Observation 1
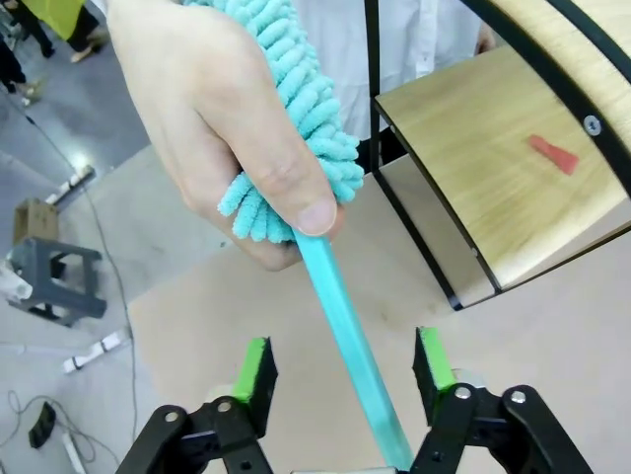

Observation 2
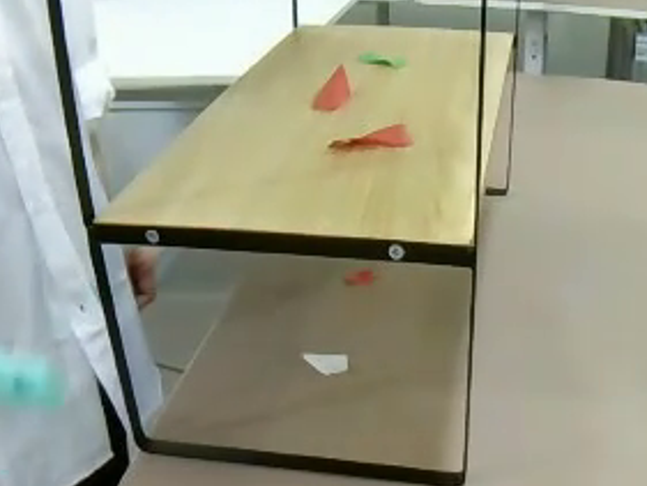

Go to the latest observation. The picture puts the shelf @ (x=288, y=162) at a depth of 49.0 cm.
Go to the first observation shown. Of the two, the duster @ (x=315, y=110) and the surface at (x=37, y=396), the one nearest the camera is the duster @ (x=315, y=110).
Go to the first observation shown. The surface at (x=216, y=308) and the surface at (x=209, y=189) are 34.7 cm apart.
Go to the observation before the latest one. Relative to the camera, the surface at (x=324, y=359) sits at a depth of 40.6 cm.
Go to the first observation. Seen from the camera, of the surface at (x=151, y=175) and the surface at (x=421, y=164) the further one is the surface at (x=151, y=175).
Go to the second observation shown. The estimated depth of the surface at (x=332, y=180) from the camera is 46.2 cm.
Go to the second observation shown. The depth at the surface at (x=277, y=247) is 41.6 cm.
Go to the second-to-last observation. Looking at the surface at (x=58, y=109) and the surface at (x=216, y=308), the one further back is the surface at (x=58, y=109).
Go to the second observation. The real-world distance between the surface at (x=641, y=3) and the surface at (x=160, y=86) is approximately 128.7 cm.
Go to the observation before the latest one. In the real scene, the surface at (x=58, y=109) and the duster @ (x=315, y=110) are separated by 282.8 cm, point to point.
